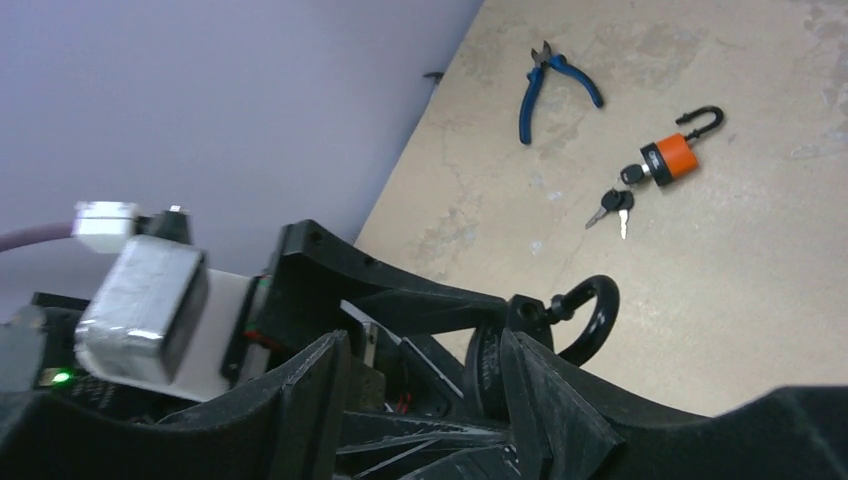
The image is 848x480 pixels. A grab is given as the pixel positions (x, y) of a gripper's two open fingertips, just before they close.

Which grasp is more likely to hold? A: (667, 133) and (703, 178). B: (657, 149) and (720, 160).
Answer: A

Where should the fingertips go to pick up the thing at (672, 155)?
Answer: [[646, 175], [724, 131]]

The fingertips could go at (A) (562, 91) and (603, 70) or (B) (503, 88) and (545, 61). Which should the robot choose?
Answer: A

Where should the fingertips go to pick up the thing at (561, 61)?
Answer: [[557, 84], [586, 63]]

